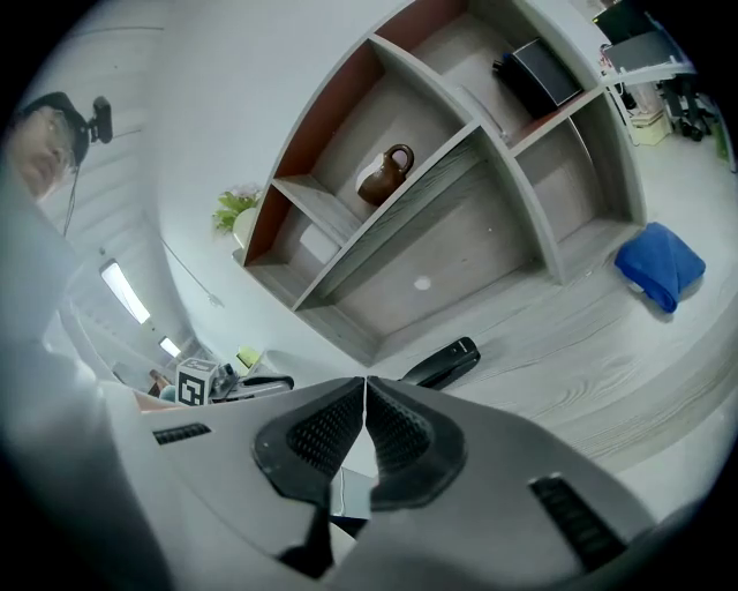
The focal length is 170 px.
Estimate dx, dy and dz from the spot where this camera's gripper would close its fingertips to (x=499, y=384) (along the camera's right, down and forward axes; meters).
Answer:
(0.237, 0.108, 0.139)

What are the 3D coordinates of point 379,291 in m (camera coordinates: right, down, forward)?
(0.033, -0.009, 0.566)

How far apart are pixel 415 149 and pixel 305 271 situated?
1.631 feet

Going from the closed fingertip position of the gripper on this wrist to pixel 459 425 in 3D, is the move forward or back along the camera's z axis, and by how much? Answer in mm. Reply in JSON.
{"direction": "back", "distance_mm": 52}

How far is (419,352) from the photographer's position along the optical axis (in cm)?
47.7

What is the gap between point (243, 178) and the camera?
46.0 cm

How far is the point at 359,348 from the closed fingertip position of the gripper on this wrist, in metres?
0.540

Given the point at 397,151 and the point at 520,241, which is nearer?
the point at 397,151

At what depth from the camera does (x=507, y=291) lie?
36.6 cm

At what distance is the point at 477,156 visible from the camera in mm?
262

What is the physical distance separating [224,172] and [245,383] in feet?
2.399

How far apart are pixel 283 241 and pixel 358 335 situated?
0.431 metres

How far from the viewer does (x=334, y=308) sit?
646 mm

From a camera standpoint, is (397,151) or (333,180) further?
(333,180)

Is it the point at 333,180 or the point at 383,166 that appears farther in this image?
the point at 333,180

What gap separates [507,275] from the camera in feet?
1.295

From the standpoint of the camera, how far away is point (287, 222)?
1.625ft

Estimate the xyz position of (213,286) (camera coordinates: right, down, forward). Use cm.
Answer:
(-121.0, -5.6, 108.8)

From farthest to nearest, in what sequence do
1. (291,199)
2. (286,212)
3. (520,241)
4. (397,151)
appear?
(286,212) > (520,241) > (291,199) > (397,151)

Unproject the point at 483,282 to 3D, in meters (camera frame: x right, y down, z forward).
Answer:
(0.317, -0.033, 0.436)

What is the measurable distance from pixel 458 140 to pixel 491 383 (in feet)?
1.317

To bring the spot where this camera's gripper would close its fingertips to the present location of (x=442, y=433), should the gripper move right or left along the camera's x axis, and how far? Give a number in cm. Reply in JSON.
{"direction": "right", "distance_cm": 3.4}

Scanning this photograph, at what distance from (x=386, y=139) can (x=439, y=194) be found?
170 millimetres

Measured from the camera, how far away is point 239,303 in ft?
3.536

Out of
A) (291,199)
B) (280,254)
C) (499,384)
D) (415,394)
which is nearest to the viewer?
(415,394)

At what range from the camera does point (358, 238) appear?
325mm

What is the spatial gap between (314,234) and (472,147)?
387mm
